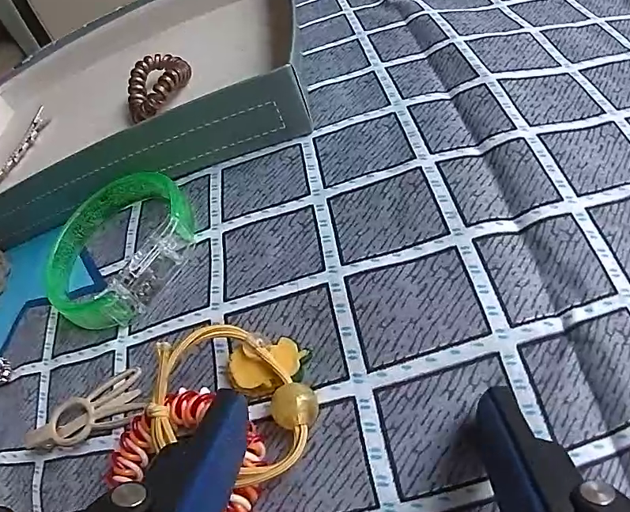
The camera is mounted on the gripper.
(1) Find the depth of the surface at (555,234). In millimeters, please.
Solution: 146 mm
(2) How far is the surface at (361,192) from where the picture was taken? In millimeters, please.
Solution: 184 mm
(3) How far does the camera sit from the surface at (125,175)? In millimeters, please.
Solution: 217 mm
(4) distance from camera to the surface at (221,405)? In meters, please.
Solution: 0.108 m
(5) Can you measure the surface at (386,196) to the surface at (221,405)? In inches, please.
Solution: 4.0 in
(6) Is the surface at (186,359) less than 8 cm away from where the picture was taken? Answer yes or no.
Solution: no
